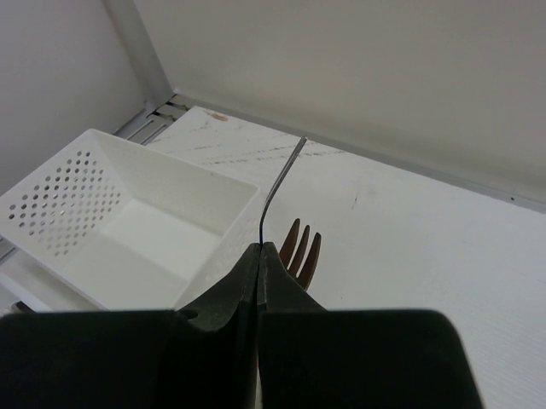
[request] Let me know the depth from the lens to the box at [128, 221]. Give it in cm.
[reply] 36.8 cm
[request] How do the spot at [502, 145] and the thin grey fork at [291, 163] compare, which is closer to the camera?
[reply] The spot at [502, 145]
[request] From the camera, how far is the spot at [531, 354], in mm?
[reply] 237 mm
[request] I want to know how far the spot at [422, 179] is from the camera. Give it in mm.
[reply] 354 mm
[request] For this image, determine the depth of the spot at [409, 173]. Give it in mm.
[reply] 361 mm
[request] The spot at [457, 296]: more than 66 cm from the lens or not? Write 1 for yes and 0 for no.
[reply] 0
